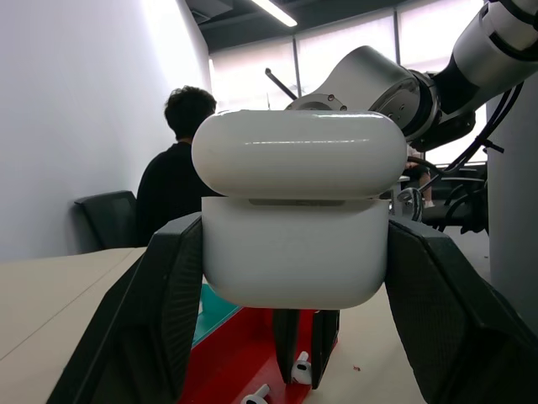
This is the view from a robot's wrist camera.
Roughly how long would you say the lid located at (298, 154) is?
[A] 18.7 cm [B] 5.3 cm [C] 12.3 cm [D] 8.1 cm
B

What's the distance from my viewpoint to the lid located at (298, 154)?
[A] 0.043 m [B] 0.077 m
B

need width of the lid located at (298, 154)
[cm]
2.2 cm.

